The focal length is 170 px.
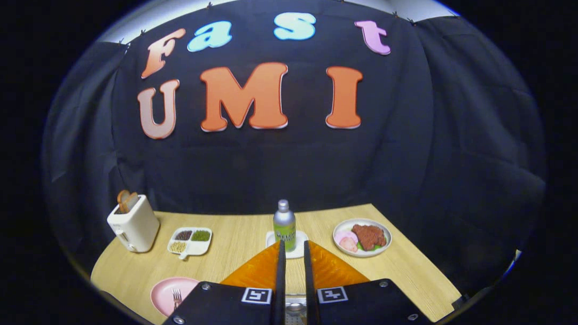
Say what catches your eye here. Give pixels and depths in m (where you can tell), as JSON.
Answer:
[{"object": "pink plate", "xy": [164, 295]}, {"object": "white coaster", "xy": [299, 239]}, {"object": "table", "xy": [407, 271], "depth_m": 0.304}]

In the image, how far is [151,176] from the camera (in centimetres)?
72.1

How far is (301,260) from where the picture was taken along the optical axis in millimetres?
424

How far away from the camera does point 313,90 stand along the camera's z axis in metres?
0.611

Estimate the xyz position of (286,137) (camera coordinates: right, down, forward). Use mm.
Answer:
(-10, -109, 672)

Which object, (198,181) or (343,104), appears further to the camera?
(198,181)

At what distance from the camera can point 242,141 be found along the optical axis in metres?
0.673

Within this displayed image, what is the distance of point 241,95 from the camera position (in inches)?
24.01

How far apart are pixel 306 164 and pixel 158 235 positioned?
0.700 m

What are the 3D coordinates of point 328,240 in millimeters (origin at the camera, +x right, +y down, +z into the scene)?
(129, 290, 508)

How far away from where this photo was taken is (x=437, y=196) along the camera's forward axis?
1.949 ft

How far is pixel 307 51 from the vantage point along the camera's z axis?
1.815ft

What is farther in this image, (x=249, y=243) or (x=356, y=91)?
(x=356, y=91)

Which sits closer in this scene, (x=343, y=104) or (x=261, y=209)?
(x=343, y=104)

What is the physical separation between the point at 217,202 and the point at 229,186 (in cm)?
12.8

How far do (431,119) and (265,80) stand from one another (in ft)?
2.584

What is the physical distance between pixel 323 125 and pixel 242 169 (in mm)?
385

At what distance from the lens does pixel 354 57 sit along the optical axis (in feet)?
1.826
